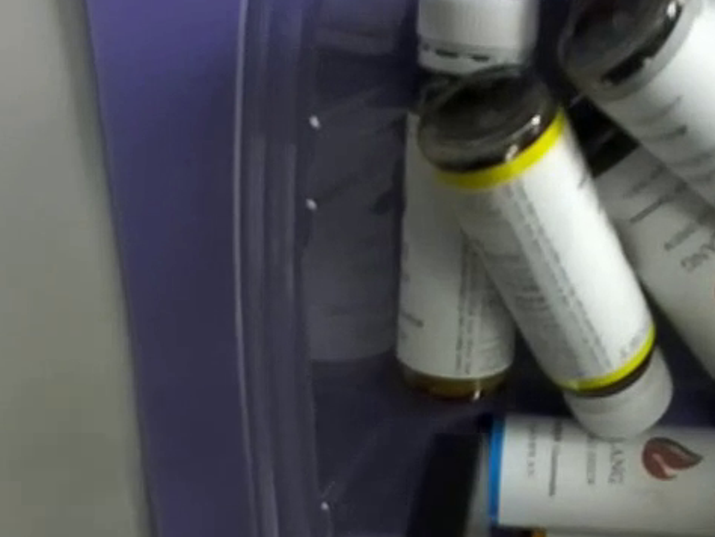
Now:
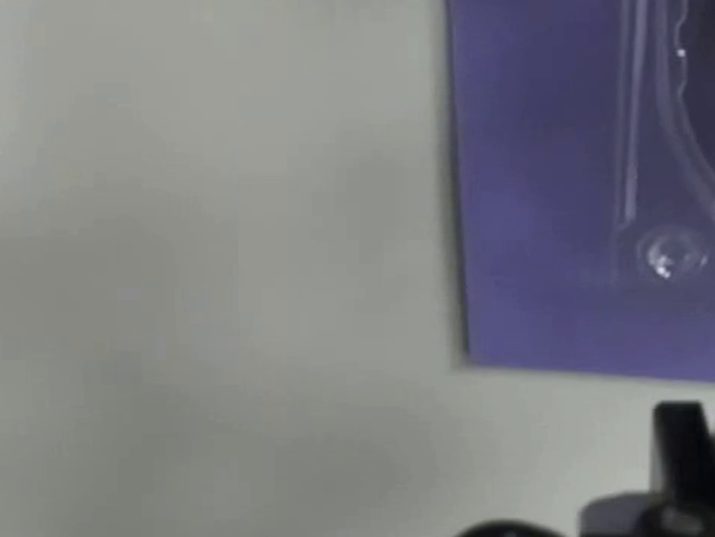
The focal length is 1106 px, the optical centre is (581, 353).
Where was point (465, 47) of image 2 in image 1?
[169, 513]
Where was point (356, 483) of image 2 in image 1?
out of view
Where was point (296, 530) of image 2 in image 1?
out of view
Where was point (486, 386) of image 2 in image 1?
out of view
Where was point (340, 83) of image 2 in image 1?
out of view
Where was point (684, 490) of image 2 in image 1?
on the gripper
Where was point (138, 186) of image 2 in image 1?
out of view
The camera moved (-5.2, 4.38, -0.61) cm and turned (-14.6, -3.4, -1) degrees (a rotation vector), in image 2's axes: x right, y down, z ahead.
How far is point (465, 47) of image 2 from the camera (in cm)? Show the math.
Match in image 1: (169, 513)
Lens distortion: small
With the camera's turn undone = (169, 513) rotated by (14.6, 3.4, 1) degrees = (243, 223)
Parallax in x = 243 - 465 = -222 px
Pixels from centre = 243 - 581 = -338 px
Depth = (focal length · move right - pixels from centre · move ahead) / parallax = (1106 · (-5.2) - (-338) · (-0.61)) / (-222) = (-5751.2 - 206.18) / (-222) = -5957.38 / (-222) = 26.8 cm
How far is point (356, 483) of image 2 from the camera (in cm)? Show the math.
Match in image 1: out of view, so can't triangulate
Estimated depth ≈ 37.5 cm
